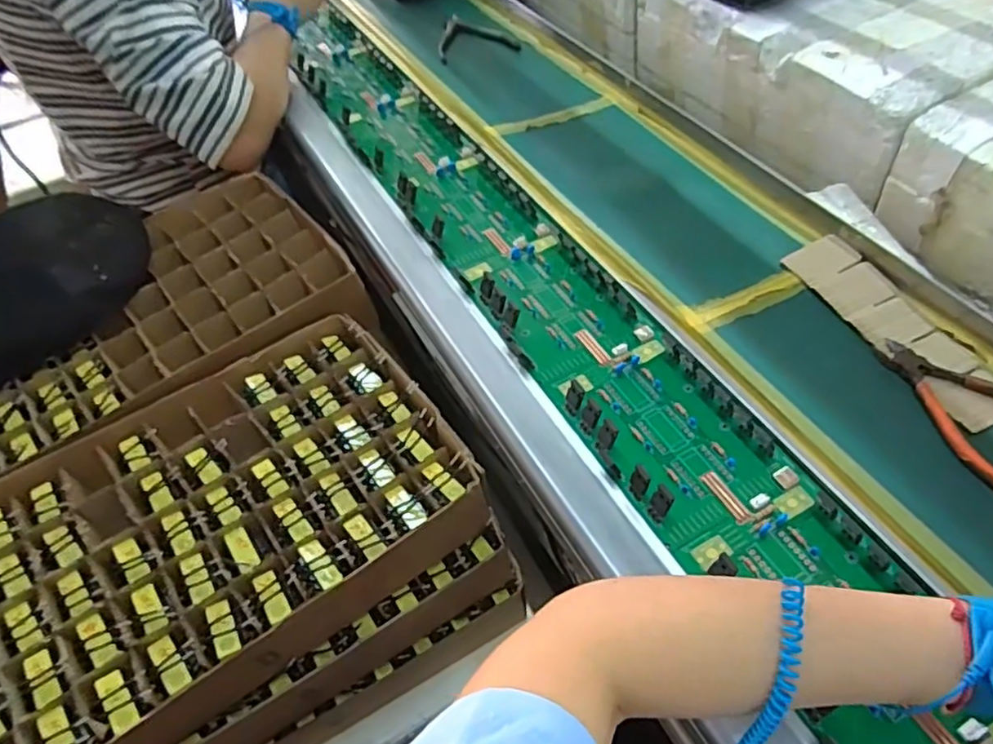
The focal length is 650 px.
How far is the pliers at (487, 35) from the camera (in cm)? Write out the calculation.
Edges: (438, 54), (520, 41)
Actual size across the view ≈ 11.6 cm
Size in the image = √((520 − 438)² + (54 − 41)²) = 83 px
Distance from the camera = focal length × actual size / size in the image = 650 × 11.6 / 83 = 90.8 cm
